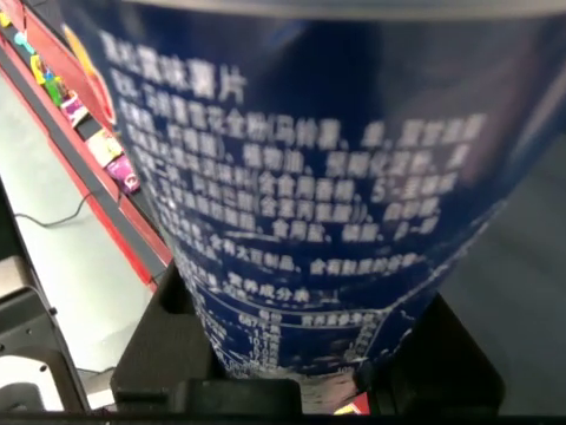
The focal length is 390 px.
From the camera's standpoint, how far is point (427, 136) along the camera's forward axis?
0.132ft

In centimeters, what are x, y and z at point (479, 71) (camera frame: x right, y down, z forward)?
(1.8, -1.3, 3.7)

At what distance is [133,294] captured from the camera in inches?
48.57

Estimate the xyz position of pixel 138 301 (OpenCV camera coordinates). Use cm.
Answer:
(-47.2, 29.0, 122.5)

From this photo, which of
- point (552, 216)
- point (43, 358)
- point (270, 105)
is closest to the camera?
point (270, 105)

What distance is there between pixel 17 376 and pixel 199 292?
44.1cm

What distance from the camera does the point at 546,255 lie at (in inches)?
11.66

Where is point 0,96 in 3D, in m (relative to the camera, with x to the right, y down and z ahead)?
(-1.367, -0.563, 1.761)

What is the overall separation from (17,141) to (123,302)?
0.96 metres

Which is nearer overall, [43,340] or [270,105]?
[270,105]

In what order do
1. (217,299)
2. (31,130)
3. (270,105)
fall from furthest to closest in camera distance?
1. (31,130)
2. (217,299)
3. (270,105)

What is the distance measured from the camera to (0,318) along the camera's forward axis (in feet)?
1.35

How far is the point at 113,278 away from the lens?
1.27m

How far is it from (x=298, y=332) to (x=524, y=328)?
254mm

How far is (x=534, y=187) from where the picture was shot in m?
0.34

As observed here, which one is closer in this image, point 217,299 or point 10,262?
point 217,299

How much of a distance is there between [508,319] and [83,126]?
3.296 ft

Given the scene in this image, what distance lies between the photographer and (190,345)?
0.260 ft

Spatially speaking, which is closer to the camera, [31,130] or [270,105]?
[270,105]

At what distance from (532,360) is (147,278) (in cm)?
110.3

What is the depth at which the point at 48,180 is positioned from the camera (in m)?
1.48

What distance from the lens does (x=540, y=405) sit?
23.5 centimetres
